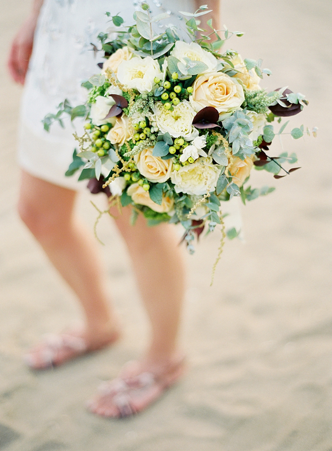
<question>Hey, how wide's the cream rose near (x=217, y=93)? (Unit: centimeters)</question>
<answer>approximately 7 cm</answer>
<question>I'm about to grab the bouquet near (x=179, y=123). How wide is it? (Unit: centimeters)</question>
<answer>approximately 31 cm</answer>
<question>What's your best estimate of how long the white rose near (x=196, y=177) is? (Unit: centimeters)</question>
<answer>approximately 6 cm</answer>
